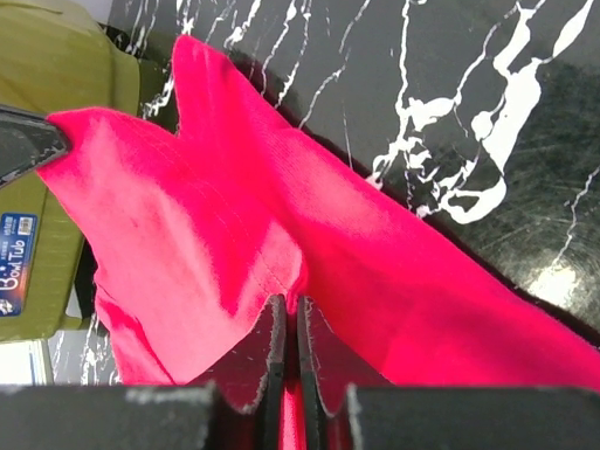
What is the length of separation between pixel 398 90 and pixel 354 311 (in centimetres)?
8.4

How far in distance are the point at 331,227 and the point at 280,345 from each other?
0.084m

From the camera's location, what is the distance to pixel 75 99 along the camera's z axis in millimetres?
384

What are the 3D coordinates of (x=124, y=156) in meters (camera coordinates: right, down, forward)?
(-0.079, -0.031, 0.208)

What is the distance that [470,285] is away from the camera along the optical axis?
0.137m

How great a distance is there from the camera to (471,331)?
0.135 meters

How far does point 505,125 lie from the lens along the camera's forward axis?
0.140 m

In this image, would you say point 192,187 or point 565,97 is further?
point 192,187

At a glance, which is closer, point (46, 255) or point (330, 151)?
point (330, 151)

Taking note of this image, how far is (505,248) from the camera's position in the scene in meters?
0.135

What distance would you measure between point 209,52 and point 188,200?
0.371ft

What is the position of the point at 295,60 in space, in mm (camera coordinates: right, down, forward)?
(-2, -82, 231)

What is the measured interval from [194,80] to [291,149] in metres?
0.100

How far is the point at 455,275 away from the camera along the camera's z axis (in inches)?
5.57

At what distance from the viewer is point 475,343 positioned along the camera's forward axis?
13.4 cm

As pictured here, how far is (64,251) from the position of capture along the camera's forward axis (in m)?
0.444

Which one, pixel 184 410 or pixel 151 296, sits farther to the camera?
pixel 151 296
